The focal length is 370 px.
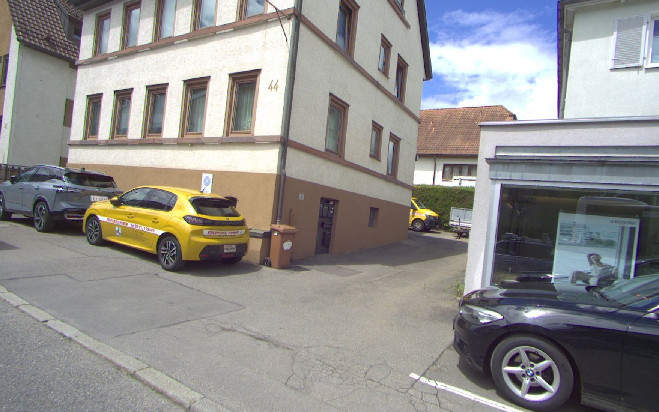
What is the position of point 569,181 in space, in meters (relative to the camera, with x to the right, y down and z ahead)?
(3.21, -0.31, 4.95)

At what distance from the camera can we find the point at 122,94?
1235 cm

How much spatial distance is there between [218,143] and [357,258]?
4.93 m

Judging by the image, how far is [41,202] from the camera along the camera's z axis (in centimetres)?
925

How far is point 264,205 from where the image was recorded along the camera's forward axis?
8.62 m

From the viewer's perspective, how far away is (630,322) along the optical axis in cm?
294

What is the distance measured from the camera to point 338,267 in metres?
9.28

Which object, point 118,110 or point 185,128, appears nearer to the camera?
point 185,128

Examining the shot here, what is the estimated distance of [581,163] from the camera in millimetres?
4866

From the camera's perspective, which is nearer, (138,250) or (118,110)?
(138,250)

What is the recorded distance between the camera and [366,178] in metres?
12.4

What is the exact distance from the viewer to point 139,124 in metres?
11.7

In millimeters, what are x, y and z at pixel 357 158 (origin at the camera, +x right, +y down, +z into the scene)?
(865, -1447, 11710)

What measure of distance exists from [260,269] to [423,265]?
5.09 metres

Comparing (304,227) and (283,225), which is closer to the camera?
(283,225)

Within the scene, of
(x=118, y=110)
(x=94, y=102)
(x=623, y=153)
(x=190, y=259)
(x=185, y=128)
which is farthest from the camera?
(x=94, y=102)

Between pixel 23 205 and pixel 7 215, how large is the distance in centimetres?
127

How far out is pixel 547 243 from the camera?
10.5 metres

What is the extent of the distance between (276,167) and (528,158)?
5150 millimetres

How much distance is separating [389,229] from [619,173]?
32.4 feet

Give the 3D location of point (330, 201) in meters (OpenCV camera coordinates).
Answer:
(0.02, -0.13, 10.90)

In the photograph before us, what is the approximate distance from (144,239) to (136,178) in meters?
5.22

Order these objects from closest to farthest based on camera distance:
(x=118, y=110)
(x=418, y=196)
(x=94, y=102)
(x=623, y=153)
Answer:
(x=623, y=153), (x=118, y=110), (x=94, y=102), (x=418, y=196)
